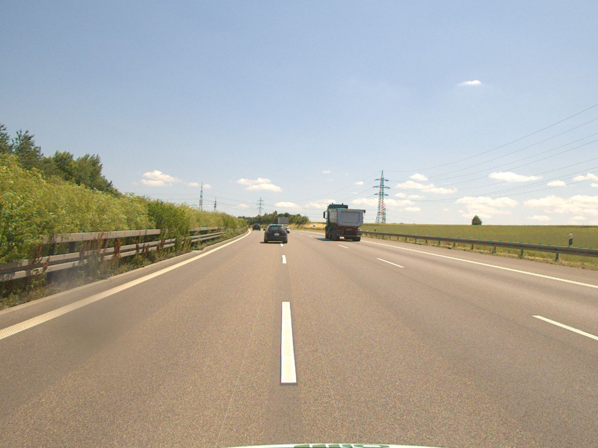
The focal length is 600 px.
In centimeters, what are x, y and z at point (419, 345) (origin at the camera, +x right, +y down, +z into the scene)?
(156, 149, 779)

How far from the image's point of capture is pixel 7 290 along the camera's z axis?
11.0 metres

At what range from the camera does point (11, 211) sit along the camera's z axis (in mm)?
10461

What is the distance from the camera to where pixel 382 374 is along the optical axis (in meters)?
6.34

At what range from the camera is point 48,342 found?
25.8 ft

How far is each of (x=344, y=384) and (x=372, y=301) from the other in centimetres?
664

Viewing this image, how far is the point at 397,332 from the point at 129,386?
14.0ft

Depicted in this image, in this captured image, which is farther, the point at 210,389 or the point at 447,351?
the point at 447,351

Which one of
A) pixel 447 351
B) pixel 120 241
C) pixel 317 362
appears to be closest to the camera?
pixel 317 362

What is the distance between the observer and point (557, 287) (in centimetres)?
1590

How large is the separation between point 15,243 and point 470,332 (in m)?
7.70

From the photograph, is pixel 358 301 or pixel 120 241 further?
pixel 120 241

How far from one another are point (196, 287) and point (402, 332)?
7.30m

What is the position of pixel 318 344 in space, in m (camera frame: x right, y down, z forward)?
(0.26, 1.51, 7.91)

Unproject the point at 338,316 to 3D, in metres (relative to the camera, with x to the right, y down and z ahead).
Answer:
(0.67, 1.51, 10.33)

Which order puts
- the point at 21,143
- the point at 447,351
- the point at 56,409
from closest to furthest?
the point at 56,409
the point at 447,351
the point at 21,143

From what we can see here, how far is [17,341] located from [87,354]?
4.73 ft

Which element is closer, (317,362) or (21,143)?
(317,362)

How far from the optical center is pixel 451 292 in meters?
14.3

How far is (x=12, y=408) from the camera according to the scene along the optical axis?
17.0 feet

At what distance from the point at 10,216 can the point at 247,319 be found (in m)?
4.32

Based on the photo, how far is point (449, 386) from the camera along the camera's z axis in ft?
19.3

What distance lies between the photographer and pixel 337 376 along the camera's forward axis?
627 centimetres
